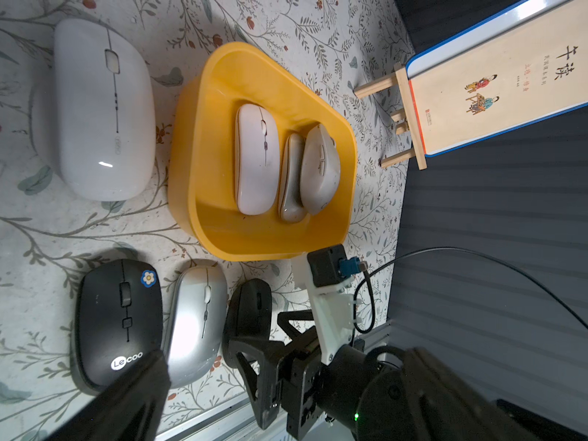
Under 20 cm from the camera, the surface at (x=301, y=110)?

Nope

What's the z-distance of the surface at (x=52, y=153) from the camera?

About 15.1 cm.

Ranking the surface at (x=292, y=107) and the surface at (x=9, y=369) by distance from the camera, which comes out farther?

The surface at (x=292, y=107), by depth.

